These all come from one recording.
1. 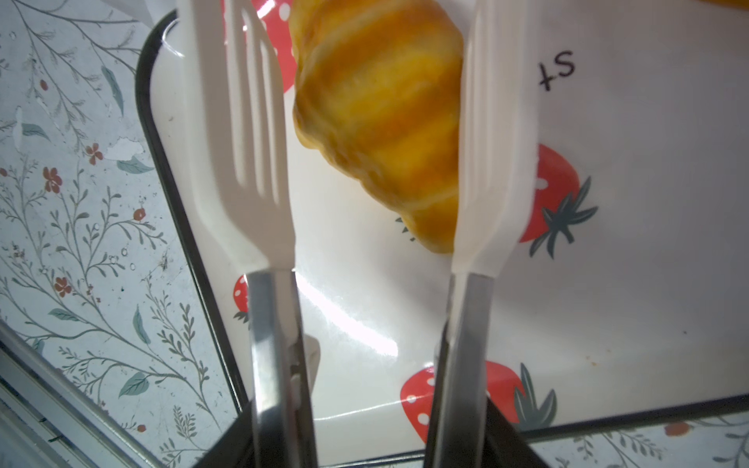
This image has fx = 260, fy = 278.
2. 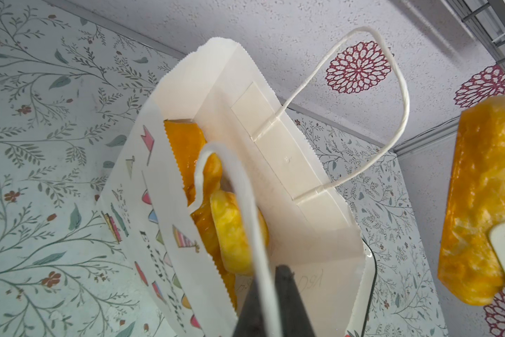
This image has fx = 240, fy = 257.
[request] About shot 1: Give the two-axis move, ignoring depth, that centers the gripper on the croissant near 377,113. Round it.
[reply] Roughly 0 inches right and 3 inches up.
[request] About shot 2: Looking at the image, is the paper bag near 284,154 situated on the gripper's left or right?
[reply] Should be right.
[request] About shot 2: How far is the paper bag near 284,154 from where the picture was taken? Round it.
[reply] Roughly 8 inches.
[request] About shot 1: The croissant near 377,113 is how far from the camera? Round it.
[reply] Close to 4 inches.
